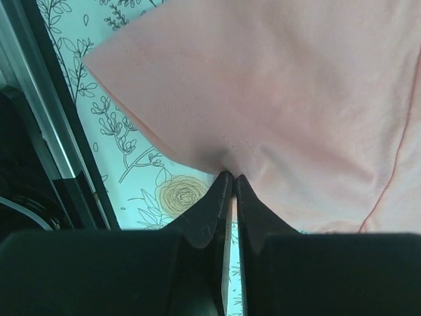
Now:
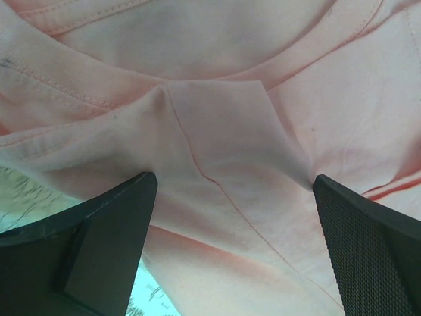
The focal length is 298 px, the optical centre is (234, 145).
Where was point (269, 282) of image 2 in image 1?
out of view
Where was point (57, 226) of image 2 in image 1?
on the gripper
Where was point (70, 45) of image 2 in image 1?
out of view
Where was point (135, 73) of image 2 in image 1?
out of view
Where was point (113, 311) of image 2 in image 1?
on the gripper
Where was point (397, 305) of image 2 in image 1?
on the gripper
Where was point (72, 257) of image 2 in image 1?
on the gripper
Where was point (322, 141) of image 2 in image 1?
out of view
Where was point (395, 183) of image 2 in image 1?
out of view
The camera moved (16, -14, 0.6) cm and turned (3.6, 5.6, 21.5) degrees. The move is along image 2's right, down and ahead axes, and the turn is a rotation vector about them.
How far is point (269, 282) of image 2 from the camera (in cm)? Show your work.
Match in image 1: out of view, so can't triangulate
Depth by eye ≈ 18.9 cm
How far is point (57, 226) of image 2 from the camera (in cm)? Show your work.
Match in image 1: it moves with the camera, so can't triangulate
Depth by eye ≈ 8.1 cm
